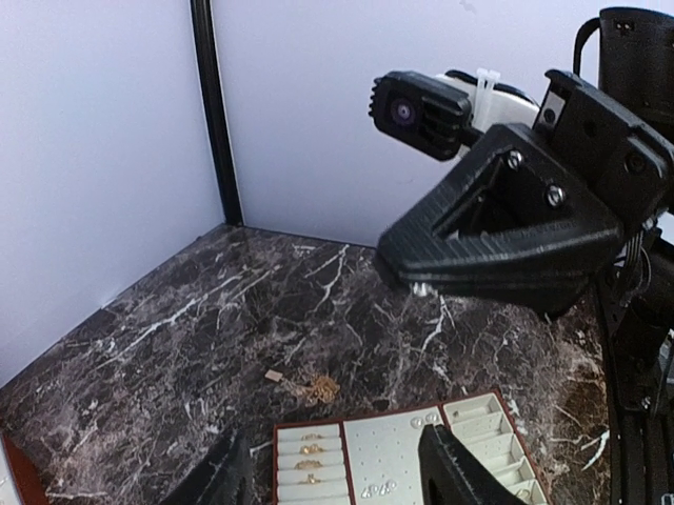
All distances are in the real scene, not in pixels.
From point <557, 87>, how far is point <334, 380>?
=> That's roughly 0.335 m.
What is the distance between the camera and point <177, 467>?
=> Approximately 0.279 m.
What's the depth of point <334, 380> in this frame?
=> 0.368 m or so.
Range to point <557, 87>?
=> It's roughly 0.113 m from the lens.
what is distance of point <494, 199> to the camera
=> Depth: 0.129 m.
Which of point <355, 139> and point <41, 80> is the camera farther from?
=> Point <355, 139> lies farther out.
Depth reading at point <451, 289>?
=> About 0.102 m from the camera.
